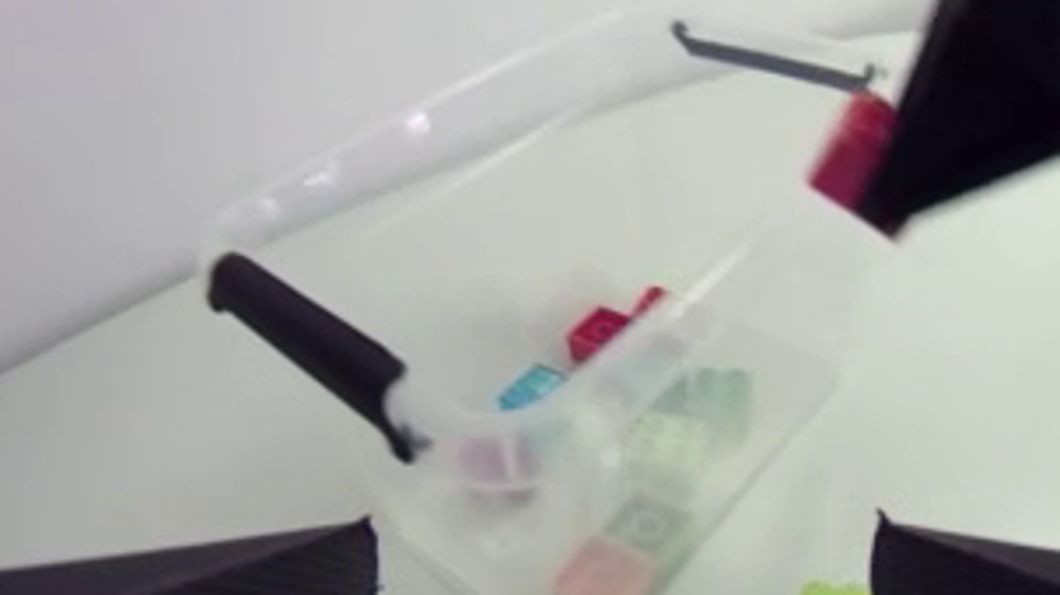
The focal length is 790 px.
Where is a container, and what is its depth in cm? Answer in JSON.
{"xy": [557, 274], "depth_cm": 51.8}
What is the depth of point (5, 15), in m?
0.399
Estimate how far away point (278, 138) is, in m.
0.581
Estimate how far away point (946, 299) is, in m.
0.479
